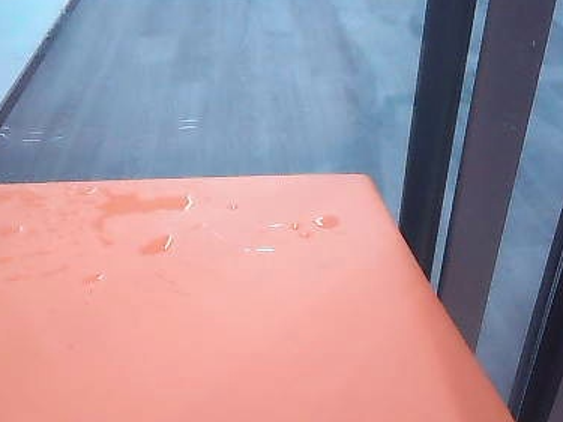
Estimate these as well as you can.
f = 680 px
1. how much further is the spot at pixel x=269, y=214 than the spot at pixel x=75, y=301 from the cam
76 mm.
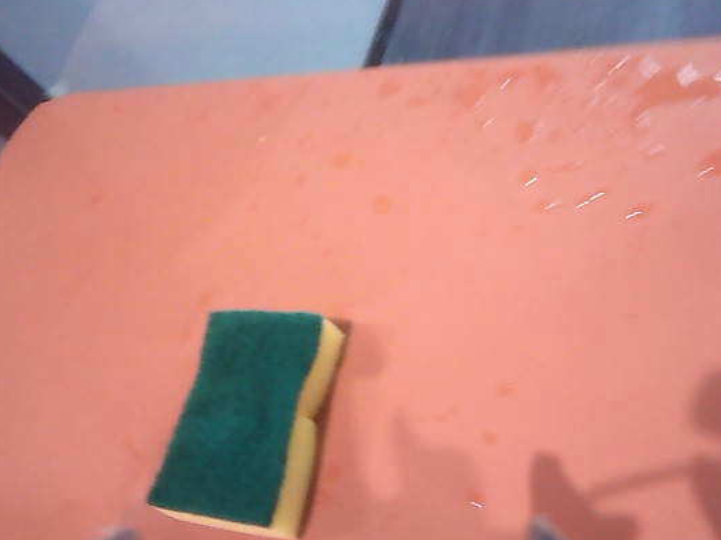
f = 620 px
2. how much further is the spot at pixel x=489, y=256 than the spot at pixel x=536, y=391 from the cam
46 mm.
